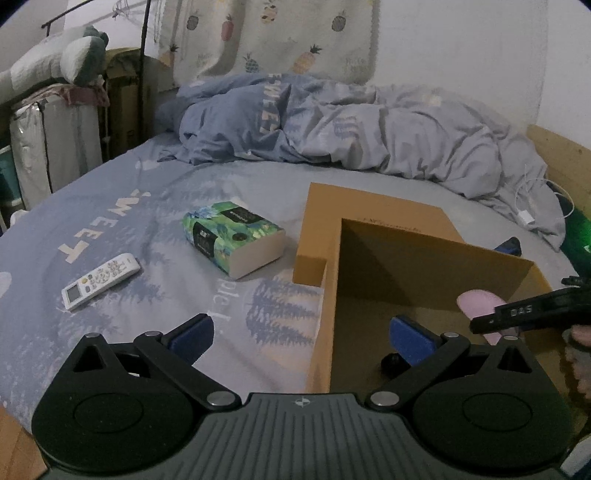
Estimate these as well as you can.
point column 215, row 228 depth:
0.32m
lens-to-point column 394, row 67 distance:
0.90m
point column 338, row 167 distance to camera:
0.71m
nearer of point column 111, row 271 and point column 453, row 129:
point column 111, row 271
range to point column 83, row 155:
0.71m
